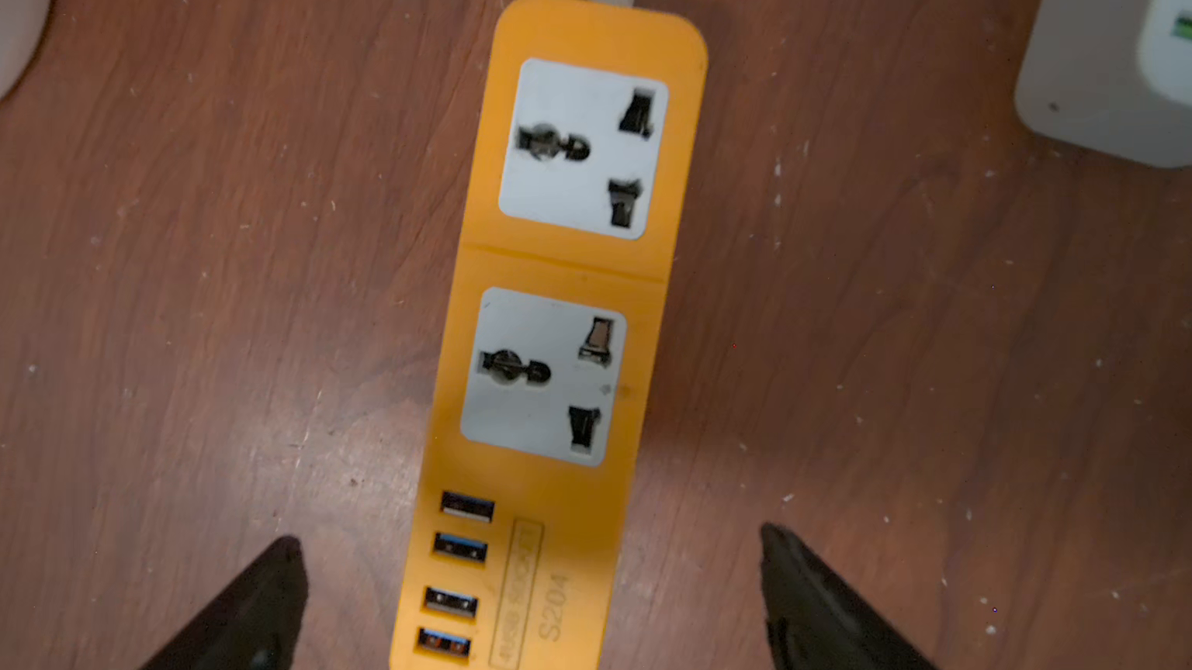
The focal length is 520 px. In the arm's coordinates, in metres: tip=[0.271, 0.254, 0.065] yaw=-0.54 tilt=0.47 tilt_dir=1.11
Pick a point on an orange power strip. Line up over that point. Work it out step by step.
Orange power strip: pixel (548, 263)
Spot straight below the gripper: (551, 515)
Offset right in the picture ≈ -0.001 m
Offset up in the picture ≈ 0.053 m
Picture right, in the arm's axes = (cos(yaw), sin(yaw)) = (cos(-0.54), sin(-0.54)) = (0.858, -0.514)
Picture up, in the arm's axes = (-sin(yaw), cos(yaw)) = (0.514, 0.858)
Move = offset right * picture right + offset up * picture up = -0.001 * (0.858, -0.514) + 0.053 * (0.514, 0.858) = (0.026, 0.046) m
Goal = tip + move = (0.271, 0.254) + (0.026, 0.046) = (0.297, 0.300) m
Length of the move = sqrt(0.026^2 + 0.046^2) = 0.053 m
Lined up before moving (within 0.02 m)? 0.053 >= 0.02, so no
